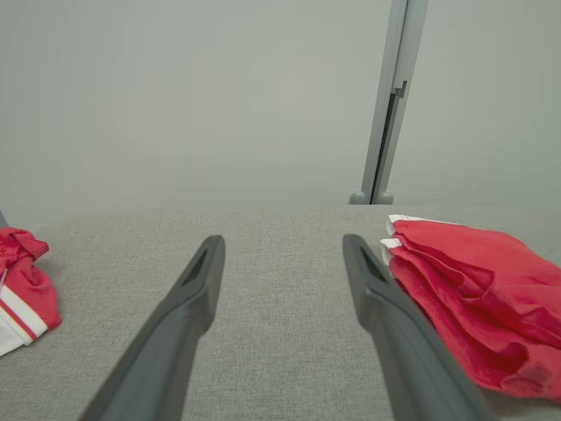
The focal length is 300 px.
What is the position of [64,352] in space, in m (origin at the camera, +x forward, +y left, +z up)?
(0.215, 0.161, -0.105)

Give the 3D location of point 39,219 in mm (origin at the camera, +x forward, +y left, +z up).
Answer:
(782, 635, -25)

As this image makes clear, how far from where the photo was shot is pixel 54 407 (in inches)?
7.08

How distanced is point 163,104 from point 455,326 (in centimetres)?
66.5

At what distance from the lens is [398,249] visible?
0.244m

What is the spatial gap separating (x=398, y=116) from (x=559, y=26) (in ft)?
1.184

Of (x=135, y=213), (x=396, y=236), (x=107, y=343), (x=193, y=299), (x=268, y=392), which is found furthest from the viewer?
(x=135, y=213)

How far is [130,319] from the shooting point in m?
0.240

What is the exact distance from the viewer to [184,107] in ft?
2.142

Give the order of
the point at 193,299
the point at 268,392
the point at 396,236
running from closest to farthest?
1. the point at 193,299
2. the point at 268,392
3. the point at 396,236

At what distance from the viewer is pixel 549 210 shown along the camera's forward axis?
43.4 cm

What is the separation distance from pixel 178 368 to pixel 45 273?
28.4 cm

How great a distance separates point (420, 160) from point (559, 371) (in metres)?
0.627

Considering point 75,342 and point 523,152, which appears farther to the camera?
point 523,152

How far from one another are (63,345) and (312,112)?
593 mm

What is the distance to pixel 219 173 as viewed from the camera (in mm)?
730

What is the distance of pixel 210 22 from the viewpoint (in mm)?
578

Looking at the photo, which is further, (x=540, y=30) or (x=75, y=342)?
(x=540, y=30)

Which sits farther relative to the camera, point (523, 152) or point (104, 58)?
point (523, 152)

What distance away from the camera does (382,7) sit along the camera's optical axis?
567 mm

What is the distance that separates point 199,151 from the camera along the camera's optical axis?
0.703 meters

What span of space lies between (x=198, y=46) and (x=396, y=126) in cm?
45.4

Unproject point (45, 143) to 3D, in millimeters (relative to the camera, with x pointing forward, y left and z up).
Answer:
(685, 540, 153)
